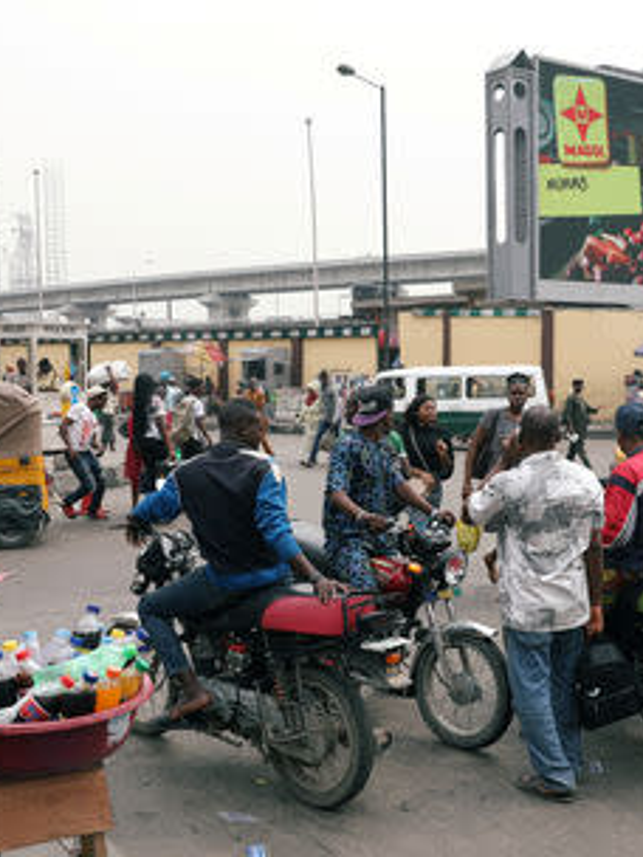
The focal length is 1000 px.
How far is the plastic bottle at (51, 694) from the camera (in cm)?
308.4
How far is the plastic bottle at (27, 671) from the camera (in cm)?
330.1
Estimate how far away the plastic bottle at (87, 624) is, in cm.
383.2
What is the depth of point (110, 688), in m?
3.209
